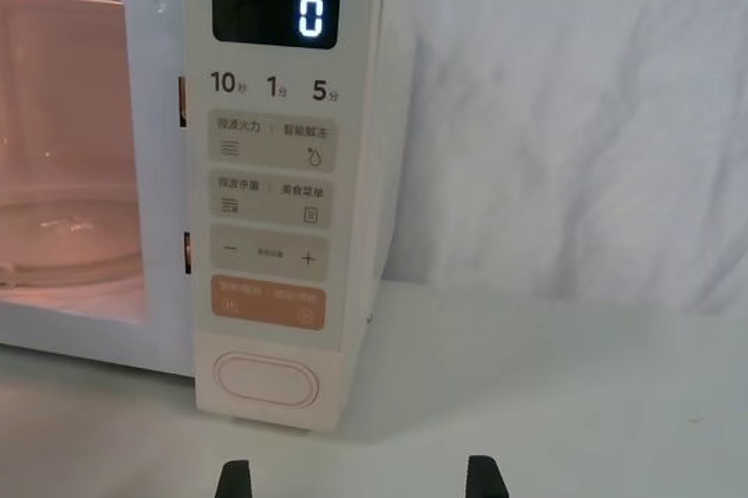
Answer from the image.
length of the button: 0.057 m
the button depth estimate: 0.293 m
